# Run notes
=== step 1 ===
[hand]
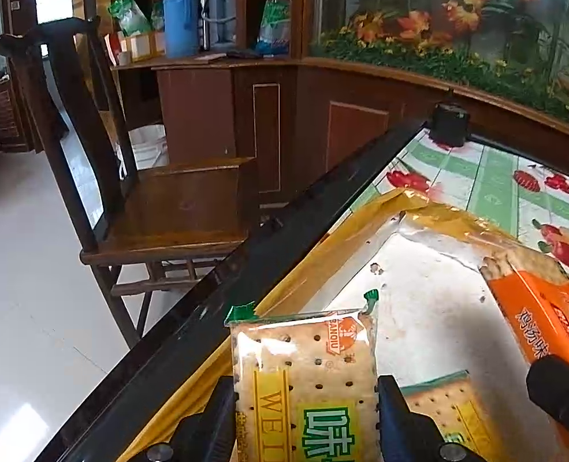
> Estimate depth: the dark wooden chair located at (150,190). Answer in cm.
94.2
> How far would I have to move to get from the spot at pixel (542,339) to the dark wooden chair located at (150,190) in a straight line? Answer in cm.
97.5
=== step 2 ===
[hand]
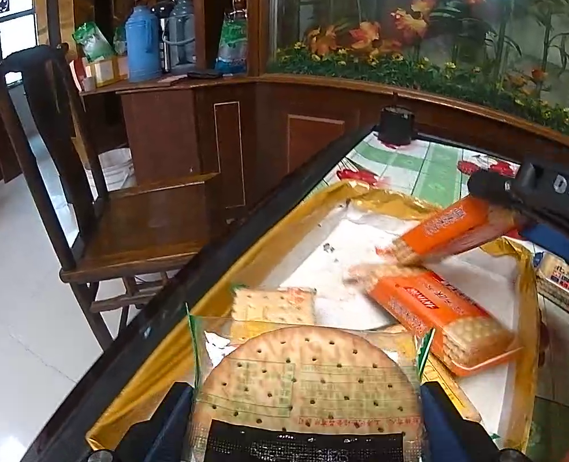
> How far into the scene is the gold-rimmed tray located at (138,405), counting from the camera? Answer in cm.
14.7
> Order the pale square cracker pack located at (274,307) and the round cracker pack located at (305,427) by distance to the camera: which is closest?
round cracker pack
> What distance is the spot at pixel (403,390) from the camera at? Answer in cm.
10.2
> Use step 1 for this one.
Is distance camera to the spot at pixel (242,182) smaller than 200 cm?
yes
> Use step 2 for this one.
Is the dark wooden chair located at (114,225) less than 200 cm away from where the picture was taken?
yes
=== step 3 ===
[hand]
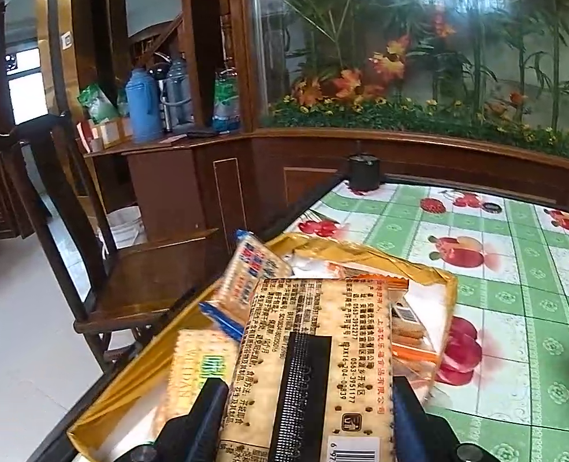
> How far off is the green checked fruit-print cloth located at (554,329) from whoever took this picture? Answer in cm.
26.8
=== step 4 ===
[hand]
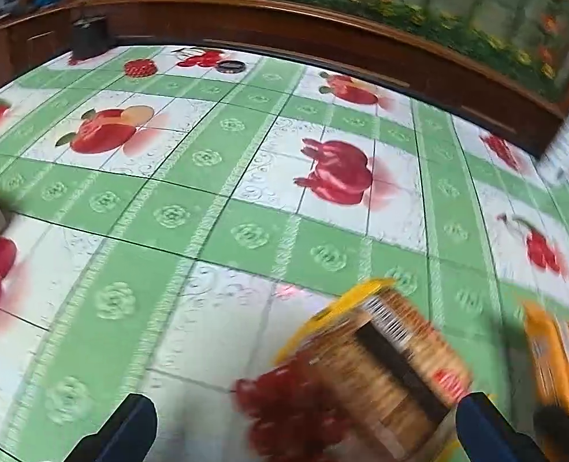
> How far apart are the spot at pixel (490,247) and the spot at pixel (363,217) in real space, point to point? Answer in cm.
11.3
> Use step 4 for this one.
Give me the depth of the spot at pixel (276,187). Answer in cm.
25.6
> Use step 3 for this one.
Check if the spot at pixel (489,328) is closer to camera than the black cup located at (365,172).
yes
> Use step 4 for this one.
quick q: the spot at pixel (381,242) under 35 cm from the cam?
yes
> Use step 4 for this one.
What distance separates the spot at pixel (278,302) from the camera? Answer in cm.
18.7
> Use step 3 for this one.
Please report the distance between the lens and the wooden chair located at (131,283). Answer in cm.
94.6
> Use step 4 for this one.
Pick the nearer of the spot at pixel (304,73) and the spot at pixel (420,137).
spot at pixel (420,137)
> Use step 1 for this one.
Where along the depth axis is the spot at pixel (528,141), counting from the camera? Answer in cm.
97.5
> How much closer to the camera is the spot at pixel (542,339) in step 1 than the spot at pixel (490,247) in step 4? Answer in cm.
16.1
